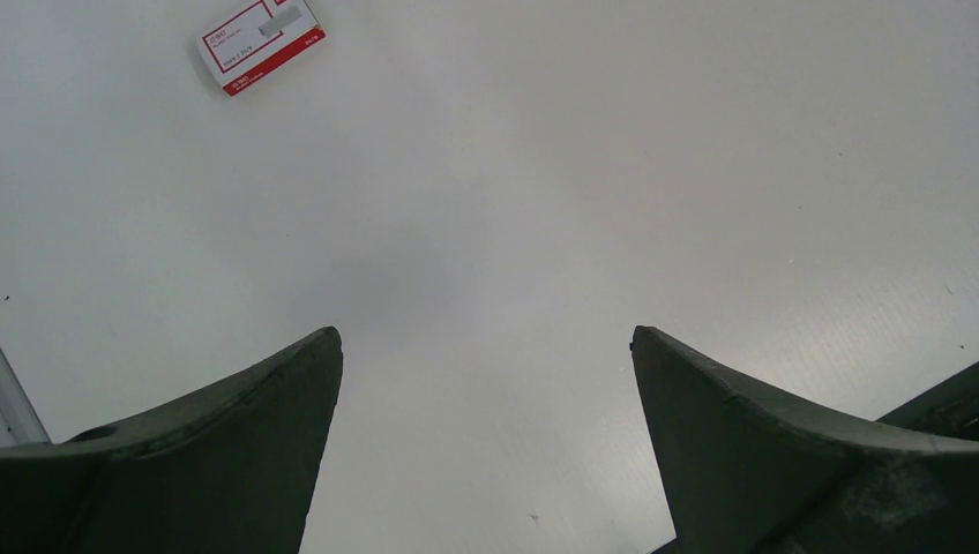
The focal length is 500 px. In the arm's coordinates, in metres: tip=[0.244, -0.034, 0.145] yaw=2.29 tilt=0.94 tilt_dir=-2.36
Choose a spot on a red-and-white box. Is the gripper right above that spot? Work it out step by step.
Red-and-white box: at (270, 29)
Going straight down, the gripper lands at: (509, 323)
Error right in the image ≈ -0.137 m
Error up in the image ≈ 0.172 m
Image right, in the arm's axes = (cos(yaw), sin(yaw)) = (cos(2.29), sin(2.29)) = (-0.659, 0.752)
Image up, in the arm's axes = (-sin(yaw), cos(yaw)) = (-0.752, -0.659)
Move = error right × image right + error up × image up = -0.137 × (-0.659, 0.752) + 0.172 × (-0.752, -0.659) = (-0.039, -0.216) m
Target = tip + move = (0.244, -0.034) + (-0.039, -0.216) = (0.205, -0.250) m
Length of the move = √((-0.039)² + (-0.216)²) = 0.219 m
Lined up (within 0.02 m)? 0.219 ≥ 0.02, so no
